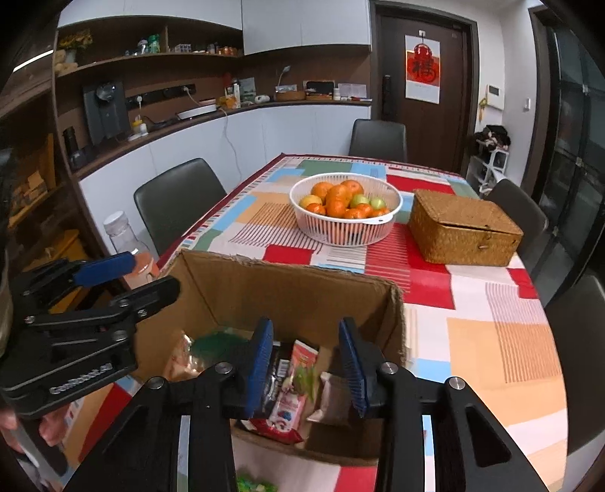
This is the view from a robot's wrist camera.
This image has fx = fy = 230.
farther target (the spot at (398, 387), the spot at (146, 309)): The spot at (146, 309)
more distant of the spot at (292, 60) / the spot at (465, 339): The spot at (292, 60)
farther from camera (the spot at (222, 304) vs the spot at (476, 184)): The spot at (476, 184)
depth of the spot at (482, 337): 27.4 centimetres
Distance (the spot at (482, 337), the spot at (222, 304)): 40.0 centimetres
